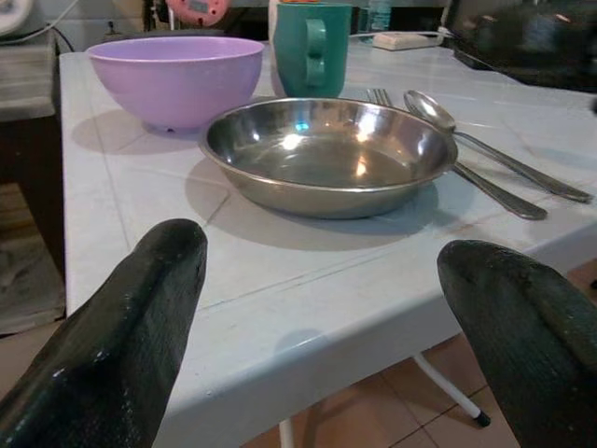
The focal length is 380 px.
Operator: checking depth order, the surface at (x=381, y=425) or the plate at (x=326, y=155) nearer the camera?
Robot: The plate at (x=326, y=155)
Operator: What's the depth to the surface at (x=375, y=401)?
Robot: 87.5 centimetres
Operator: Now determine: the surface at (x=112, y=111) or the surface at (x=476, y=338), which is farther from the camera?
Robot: The surface at (x=112, y=111)
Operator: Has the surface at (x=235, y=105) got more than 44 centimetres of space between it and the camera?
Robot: No
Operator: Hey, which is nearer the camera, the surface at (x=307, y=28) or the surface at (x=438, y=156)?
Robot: The surface at (x=438, y=156)
